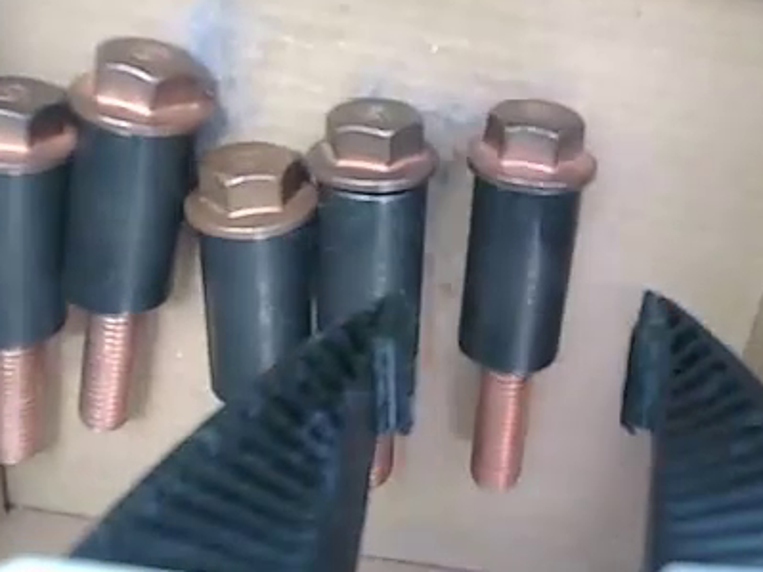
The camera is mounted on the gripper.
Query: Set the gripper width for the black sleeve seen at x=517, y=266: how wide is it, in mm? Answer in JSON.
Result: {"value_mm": 17}
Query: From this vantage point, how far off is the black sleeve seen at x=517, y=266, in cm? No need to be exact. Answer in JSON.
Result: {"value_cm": 14}
